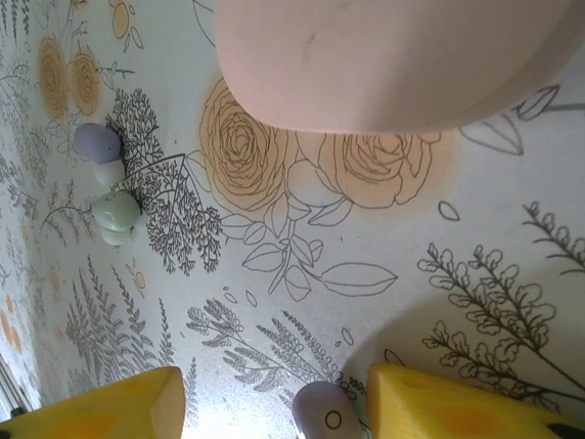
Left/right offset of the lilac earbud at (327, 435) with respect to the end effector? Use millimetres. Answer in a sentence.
To line the gripper up with the lilac earbud at (327, 435), it needs to move 12 millimetres to the right.
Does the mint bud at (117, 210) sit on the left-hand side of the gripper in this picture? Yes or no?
yes
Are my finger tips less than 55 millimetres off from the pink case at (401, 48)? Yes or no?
no
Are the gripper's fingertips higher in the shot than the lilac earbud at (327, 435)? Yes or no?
Yes.
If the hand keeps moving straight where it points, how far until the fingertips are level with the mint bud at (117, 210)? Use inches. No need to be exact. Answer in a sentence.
The mint bud at (117, 210) lies ahead of the gripper tips, along the gripper axis, by 3 inches.
